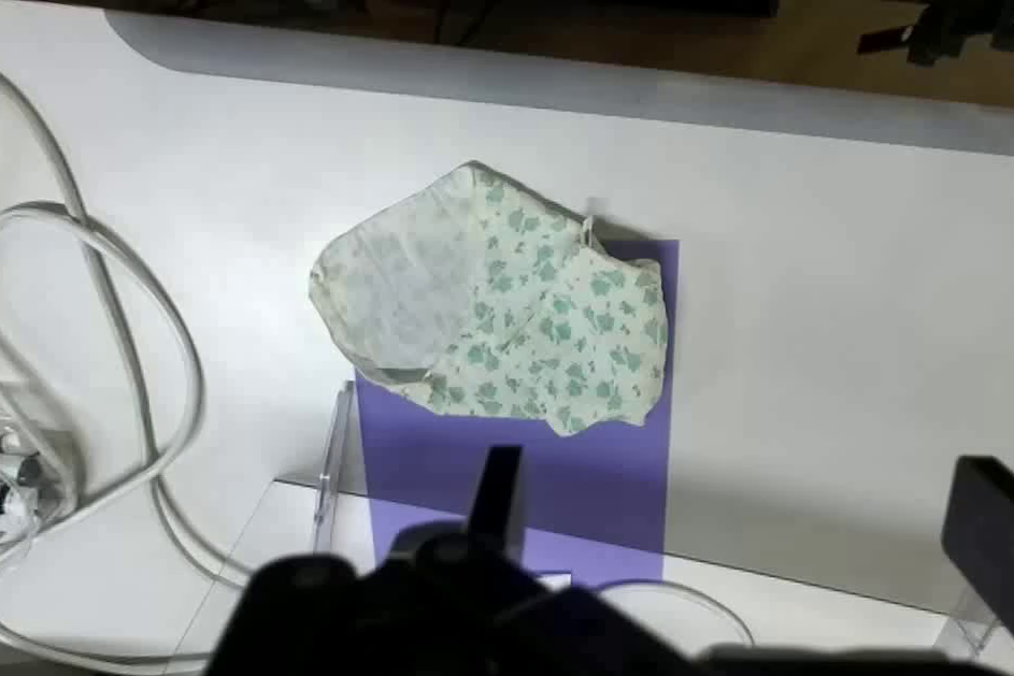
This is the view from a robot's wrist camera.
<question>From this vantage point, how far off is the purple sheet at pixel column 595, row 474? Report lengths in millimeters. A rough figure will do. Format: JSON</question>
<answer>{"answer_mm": 687}</answer>
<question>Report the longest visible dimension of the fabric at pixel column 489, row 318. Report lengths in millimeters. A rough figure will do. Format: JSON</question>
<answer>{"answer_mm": 266}</answer>
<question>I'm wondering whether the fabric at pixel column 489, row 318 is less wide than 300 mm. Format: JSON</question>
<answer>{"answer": true}</answer>
